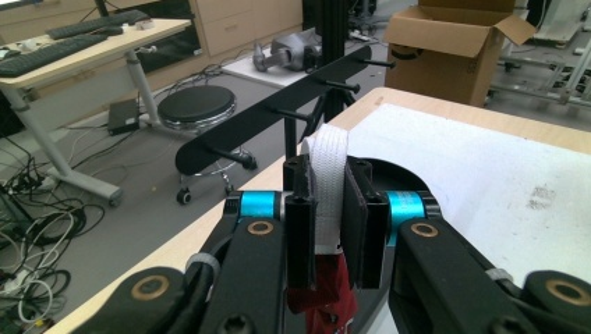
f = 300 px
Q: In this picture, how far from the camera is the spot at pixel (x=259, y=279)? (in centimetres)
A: The camera is 5.6 cm from the spot at pixel (x=259, y=279).
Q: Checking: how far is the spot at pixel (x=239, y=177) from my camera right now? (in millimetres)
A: Depth: 1521 mm.
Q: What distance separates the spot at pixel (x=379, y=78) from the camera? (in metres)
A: 2.584 m.
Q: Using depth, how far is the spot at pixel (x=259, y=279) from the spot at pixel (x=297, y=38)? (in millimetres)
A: roughly 2781 mm
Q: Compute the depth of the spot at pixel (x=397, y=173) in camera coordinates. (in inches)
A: About 16.4 in.
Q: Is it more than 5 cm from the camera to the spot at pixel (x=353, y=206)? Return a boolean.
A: true
